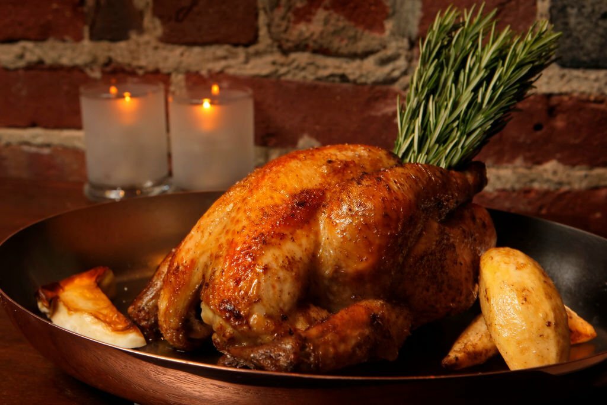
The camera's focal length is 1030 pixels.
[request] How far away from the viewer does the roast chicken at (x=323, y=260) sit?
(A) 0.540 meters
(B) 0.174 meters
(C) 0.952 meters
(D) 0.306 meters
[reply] A
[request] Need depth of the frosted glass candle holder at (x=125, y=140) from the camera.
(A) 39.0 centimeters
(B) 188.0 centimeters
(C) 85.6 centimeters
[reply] C
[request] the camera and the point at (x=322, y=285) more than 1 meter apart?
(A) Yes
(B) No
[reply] B
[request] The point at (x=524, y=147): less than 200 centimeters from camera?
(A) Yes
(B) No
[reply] A
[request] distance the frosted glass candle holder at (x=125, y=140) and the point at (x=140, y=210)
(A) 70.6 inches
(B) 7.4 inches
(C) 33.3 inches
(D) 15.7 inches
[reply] B
